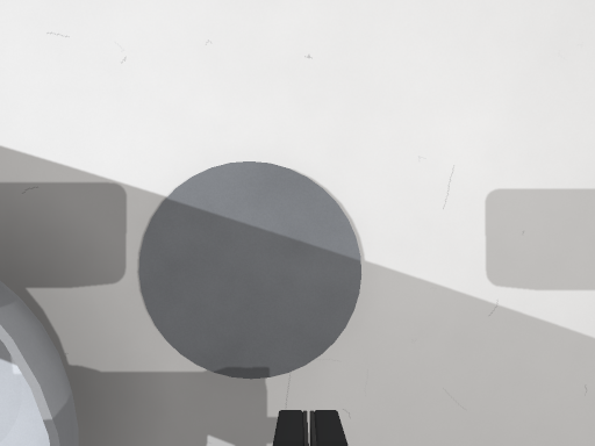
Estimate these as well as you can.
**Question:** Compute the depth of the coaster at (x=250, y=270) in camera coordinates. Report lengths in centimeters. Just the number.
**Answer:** 16.0

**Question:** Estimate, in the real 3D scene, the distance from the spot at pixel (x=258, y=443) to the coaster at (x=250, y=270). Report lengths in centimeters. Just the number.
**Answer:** 8.7

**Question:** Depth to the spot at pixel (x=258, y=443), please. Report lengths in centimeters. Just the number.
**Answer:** 17.3

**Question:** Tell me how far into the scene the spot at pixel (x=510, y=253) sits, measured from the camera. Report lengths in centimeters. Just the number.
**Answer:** 16.5

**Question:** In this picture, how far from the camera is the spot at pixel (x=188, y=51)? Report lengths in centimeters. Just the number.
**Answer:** 15.3

